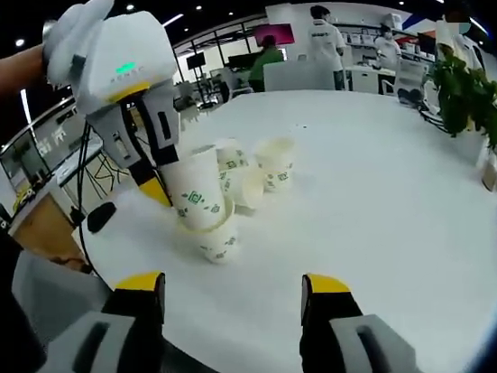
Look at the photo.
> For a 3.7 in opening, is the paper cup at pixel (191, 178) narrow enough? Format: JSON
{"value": true}
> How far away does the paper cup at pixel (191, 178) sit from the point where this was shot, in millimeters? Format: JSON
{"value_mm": 177}
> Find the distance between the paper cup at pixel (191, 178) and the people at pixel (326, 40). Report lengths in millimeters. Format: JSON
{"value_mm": 2364}
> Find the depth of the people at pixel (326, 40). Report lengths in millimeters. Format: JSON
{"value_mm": 1491}
